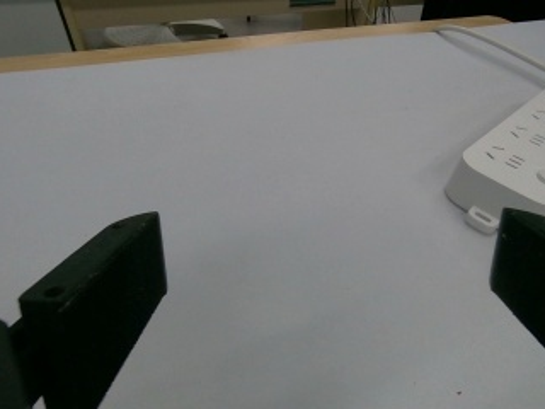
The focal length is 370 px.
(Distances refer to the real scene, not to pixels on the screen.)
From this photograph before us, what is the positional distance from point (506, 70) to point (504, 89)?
0.189ft

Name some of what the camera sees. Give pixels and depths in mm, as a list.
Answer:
- white power strip [544, 145]: 248 mm

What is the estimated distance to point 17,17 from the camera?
3.716ft

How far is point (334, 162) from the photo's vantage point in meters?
0.276

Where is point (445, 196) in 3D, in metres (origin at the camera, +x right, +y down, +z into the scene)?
(0.120, -0.005, 0.251)

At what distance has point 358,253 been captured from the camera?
0.698ft

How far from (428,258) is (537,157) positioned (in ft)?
0.355

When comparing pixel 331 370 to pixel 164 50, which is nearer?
pixel 331 370

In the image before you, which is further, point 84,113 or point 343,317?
point 84,113

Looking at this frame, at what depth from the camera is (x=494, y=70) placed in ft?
1.365

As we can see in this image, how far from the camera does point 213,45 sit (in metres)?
0.486

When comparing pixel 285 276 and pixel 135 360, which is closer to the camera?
pixel 135 360

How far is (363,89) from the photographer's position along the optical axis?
1.201 ft

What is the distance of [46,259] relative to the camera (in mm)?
205

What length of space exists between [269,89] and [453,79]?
0.205m

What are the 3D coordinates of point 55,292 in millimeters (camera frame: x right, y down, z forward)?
(-37, 15, 64)

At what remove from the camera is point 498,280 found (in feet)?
0.299

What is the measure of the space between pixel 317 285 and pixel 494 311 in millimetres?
93
